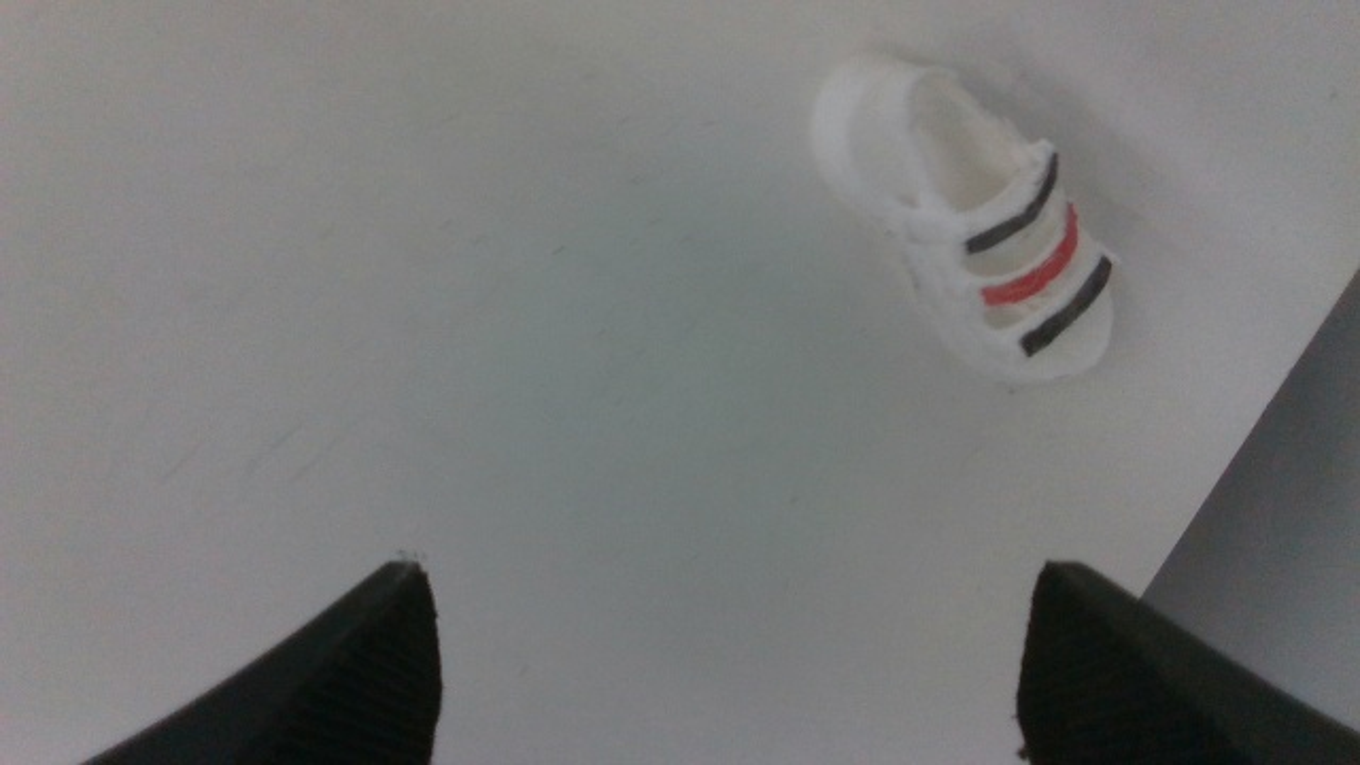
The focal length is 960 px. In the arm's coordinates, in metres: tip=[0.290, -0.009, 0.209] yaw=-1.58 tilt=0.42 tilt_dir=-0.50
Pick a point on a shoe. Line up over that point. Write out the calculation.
Shoe: at (978, 213)
Going straight down, the gripper lands at: (576, 496)
Offset right in the image ≈ 0.110 m
Offset up in the image ≈ 0.084 m
Image right, in the arm's axes = (cos(yaw), sin(yaw)) = (cos(-1.58), sin(-1.58)) = (-0.009, -1.000)
Image up, in the arm's axes = (-sin(yaw), cos(yaw)) = (1.000, -0.009)
Move = offset right × image right + offset up × image up = 0.110 × (-0.009, -1.000) + 0.084 × (1.000, -0.009) = (0.083, -0.111) m
New position = tip + move = (0.290, -0.009) + (0.083, -0.111) = (0.373, -0.120) m
Length of the move = √(0.083² + (-0.111)²) = 0.139 m
Already lined up (within 0.02 m)? 0.139 ≥ 0.02, so no
